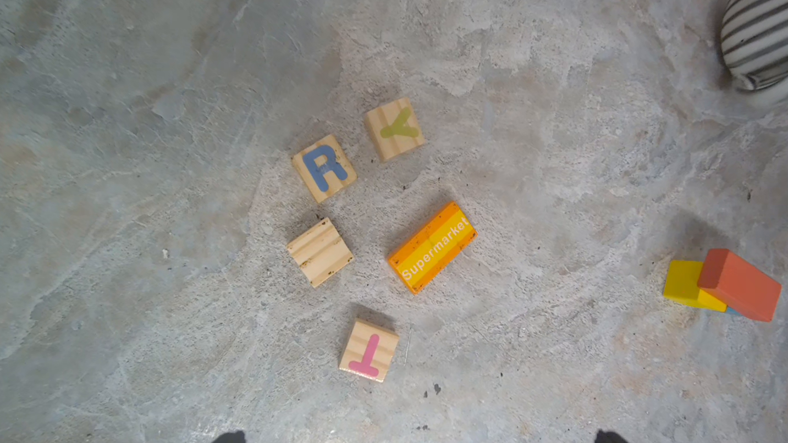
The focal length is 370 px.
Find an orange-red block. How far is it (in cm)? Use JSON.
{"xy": [729, 278], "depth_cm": 26.6}
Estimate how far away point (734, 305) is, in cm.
27.5
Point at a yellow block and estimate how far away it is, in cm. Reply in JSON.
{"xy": [682, 278], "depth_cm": 29.6}
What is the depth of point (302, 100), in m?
0.24
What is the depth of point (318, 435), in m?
0.24
